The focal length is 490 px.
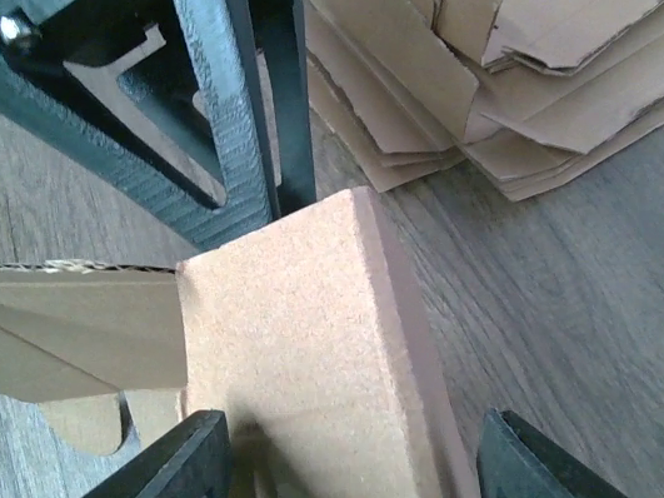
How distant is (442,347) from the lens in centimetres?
31.6

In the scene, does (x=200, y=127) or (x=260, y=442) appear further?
(x=200, y=127)

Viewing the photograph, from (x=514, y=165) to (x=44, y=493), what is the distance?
0.366m

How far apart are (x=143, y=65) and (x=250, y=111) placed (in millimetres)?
81

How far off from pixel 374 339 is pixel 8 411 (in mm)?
319

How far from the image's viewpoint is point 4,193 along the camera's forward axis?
378 mm

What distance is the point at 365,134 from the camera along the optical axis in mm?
343

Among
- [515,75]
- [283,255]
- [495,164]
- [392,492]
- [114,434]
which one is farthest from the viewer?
[515,75]

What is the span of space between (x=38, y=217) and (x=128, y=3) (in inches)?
12.63

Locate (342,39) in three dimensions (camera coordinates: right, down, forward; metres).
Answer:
(0.009, -0.176, 0.413)

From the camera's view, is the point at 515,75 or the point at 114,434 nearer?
the point at 114,434

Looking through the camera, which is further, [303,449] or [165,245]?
[165,245]

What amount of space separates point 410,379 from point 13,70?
0.096 metres

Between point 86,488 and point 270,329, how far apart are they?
26.3 centimetres

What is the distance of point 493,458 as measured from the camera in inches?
3.48

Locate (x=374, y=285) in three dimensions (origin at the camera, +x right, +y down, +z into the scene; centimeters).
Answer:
(0.8, 0.7, 8.9)

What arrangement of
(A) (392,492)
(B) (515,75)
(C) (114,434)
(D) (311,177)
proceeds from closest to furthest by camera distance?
1. (A) (392,492)
2. (D) (311,177)
3. (C) (114,434)
4. (B) (515,75)

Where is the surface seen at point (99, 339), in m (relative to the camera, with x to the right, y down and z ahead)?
(-0.093, 0.036, 0.195)

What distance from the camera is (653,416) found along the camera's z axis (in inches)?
11.53

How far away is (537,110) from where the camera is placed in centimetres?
38.4

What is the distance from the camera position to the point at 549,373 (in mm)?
307

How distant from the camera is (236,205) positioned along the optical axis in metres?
0.110

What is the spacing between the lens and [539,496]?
69 millimetres
